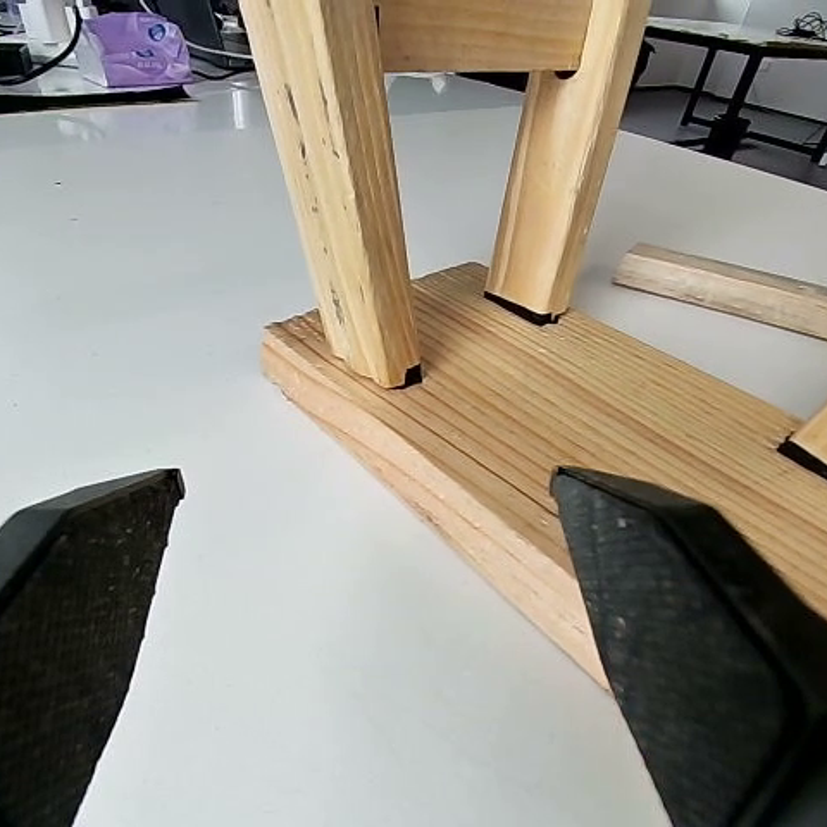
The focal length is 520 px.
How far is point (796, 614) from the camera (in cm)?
5.4
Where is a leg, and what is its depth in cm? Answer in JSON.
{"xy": [319, 59], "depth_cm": 15.1}
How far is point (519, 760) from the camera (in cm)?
13.3
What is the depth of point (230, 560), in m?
0.172
